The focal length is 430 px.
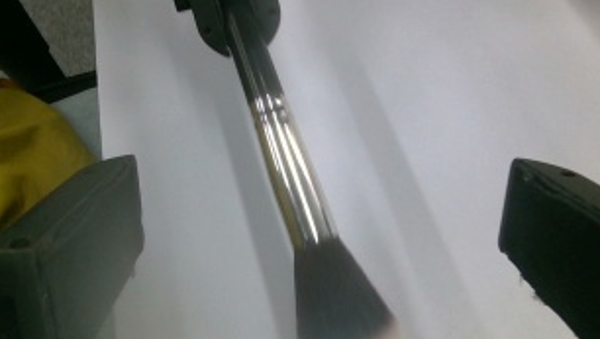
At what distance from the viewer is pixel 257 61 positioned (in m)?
0.130

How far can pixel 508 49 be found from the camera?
0.205 meters

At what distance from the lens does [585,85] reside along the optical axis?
195 mm

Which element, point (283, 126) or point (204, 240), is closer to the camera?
point (283, 126)

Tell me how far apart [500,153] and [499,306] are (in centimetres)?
6.4

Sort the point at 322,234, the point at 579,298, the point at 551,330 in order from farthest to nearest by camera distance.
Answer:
the point at 551,330 → the point at 322,234 → the point at 579,298

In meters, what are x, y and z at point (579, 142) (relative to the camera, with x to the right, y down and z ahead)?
(0.120, -0.012, 0.186)

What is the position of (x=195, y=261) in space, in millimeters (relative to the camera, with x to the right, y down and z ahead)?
(-46, 40, 187)

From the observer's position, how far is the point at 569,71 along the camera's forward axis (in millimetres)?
198

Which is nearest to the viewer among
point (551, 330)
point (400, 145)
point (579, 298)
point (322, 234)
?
point (579, 298)

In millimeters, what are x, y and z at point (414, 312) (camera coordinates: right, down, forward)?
(45, 56, 171)

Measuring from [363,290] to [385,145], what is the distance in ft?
0.333

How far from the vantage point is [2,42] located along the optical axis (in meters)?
0.416

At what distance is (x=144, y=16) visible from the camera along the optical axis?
0.770ft

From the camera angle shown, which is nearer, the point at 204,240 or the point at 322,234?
the point at 322,234

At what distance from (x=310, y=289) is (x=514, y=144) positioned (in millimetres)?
130

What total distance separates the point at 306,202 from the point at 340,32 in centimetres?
13.1

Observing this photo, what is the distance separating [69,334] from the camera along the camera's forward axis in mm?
67

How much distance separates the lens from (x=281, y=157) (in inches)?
4.68

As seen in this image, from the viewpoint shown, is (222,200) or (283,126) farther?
(222,200)

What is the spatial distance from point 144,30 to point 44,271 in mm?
201

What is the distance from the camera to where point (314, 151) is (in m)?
0.198

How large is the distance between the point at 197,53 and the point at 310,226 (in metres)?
0.146
